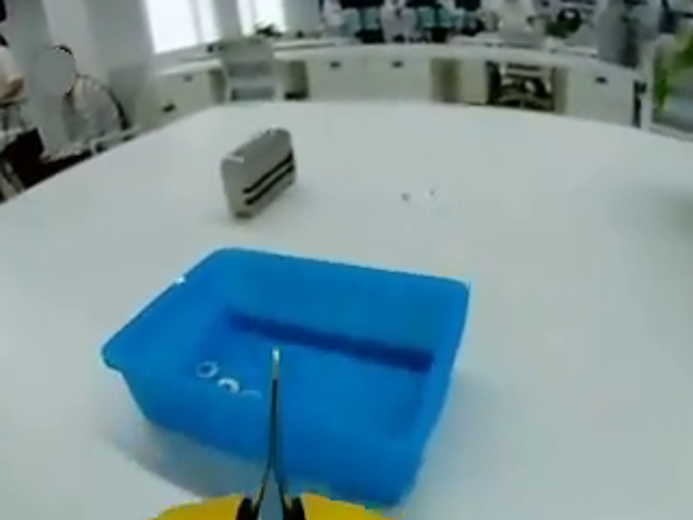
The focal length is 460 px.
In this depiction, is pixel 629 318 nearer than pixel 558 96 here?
Yes

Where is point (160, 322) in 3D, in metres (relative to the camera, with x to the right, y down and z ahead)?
(-0.108, 0.037, 0.251)

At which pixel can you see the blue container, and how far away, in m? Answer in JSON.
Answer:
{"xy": [294, 350], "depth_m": 0.285}

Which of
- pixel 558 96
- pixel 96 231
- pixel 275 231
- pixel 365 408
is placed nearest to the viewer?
pixel 365 408

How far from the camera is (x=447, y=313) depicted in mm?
256

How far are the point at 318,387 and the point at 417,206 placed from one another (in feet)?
0.892

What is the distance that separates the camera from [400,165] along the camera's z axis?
60.1 centimetres

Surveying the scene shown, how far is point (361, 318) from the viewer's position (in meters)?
0.281

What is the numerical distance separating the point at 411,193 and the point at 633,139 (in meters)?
0.552

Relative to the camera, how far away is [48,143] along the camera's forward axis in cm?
211.6

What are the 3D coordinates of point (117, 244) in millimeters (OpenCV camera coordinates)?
(-242, -18, 443)

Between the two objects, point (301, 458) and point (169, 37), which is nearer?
point (301, 458)

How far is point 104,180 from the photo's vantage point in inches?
26.31

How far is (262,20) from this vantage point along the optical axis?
574.2 centimetres

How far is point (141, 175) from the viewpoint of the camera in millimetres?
666

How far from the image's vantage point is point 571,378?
0.824 ft

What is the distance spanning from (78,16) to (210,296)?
420.8 cm

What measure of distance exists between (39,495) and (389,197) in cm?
43.4

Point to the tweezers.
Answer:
(273, 423)
